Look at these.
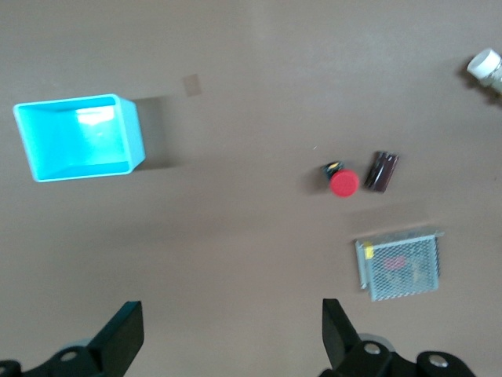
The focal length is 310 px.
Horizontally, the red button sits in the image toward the right.
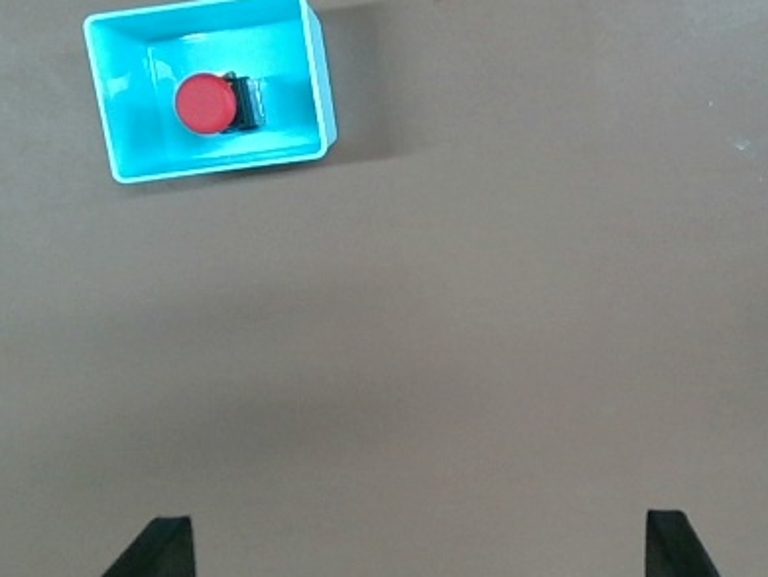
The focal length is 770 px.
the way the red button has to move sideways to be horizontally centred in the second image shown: right.
